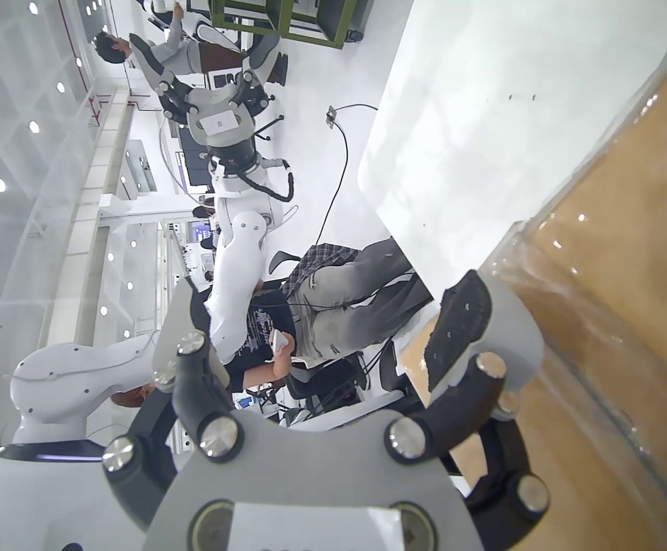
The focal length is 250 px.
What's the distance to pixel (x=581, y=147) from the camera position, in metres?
I'd estimate 0.181 m.
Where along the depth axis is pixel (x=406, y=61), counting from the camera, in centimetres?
Estimated at 32.3 cm.
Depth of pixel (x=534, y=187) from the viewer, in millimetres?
Roughly 219 mm from the viewpoint.
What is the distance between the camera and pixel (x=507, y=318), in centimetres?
6.8 cm or so.
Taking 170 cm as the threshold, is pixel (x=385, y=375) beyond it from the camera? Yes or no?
No.
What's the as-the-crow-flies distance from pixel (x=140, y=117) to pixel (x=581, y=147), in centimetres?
Around 682.5 cm.
